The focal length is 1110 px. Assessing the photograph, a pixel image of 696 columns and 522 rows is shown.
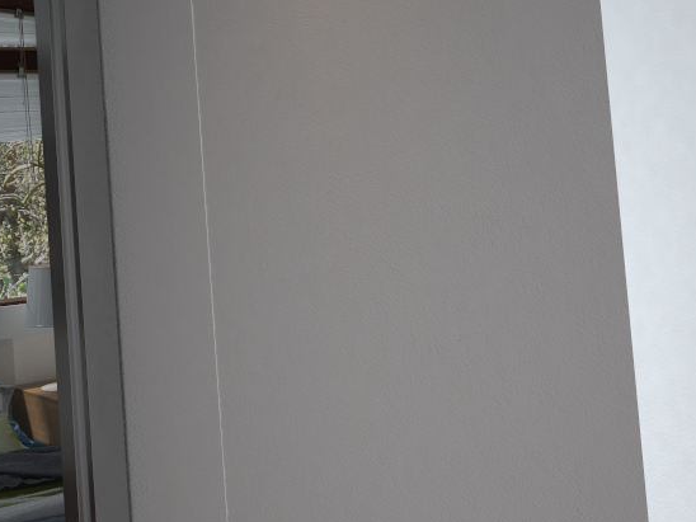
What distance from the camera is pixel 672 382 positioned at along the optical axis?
0.82 m

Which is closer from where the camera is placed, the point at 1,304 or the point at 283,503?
the point at 283,503

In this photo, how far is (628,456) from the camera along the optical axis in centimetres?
81

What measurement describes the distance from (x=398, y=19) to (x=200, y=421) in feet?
1.79

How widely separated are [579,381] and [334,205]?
0.30m

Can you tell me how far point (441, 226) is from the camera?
36.6 inches

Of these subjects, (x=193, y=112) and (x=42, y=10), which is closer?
(x=193, y=112)

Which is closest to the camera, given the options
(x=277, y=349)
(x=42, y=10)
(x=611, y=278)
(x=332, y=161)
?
(x=611, y=278)

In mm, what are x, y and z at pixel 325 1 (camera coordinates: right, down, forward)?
(-20, -241, 1017)

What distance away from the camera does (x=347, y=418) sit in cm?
105

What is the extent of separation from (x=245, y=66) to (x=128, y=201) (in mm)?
309

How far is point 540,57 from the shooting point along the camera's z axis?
827 millimetres

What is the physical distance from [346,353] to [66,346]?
19.7 inches

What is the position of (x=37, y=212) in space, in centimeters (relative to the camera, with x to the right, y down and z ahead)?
(-162, -24, 567)

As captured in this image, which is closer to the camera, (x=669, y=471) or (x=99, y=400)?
(x=669, y=471)

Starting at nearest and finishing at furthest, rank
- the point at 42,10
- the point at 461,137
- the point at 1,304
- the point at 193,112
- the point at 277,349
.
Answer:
the point at 461,137 → the point at 277,349 → the point at 193,112 → the point at 42,10 → the point at 1,304

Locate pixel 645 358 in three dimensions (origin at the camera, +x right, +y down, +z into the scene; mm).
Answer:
(203, 65, 804)

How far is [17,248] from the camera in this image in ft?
18.4

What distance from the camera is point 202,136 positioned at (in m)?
1.21

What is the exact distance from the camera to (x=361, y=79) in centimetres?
99

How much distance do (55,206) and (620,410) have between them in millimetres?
827

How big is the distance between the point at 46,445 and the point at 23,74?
1877 millimetres

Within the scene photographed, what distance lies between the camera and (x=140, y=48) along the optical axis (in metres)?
1.30
